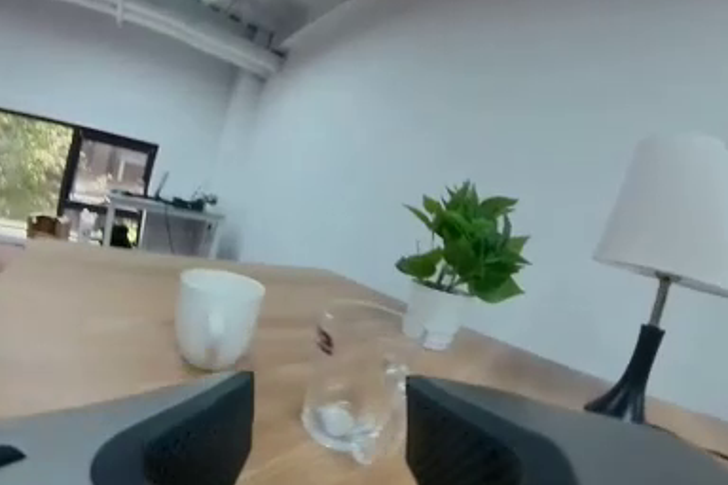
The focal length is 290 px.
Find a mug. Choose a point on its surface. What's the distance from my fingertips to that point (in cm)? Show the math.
Where the fingertips would meet: pixel (309, 374), depth ≈ 10.7 cm
Mug: pixel (218, 304), depth ≈ 22.6 cm
Forward = object depth - fingertip depth = 22.6 - 10.7 = 11.9 cm
Right of the fingertips ≈ -8.3 cm
Down from the fingertips ≈ 0.1 cm
Straight-line distance = sqrt(forward^2 + right^2 + down^2) = sqrt(11.9^2 + (-8.3)^2 + 0.1^2) = 14.5 cm
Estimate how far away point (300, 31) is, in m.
2.364
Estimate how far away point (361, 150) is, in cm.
168.3
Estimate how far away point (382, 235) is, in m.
1.490
